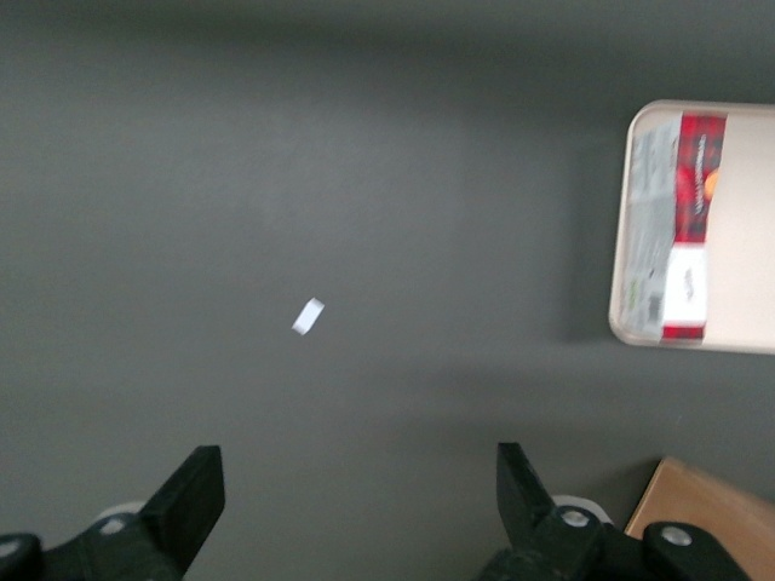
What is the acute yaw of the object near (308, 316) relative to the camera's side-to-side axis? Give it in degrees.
56 deg
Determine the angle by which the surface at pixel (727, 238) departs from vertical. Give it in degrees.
90 deg
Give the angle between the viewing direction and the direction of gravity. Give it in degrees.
5 deg
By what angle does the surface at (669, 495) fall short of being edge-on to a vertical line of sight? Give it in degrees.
0 deg
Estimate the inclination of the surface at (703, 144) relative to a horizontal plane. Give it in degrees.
13 deg
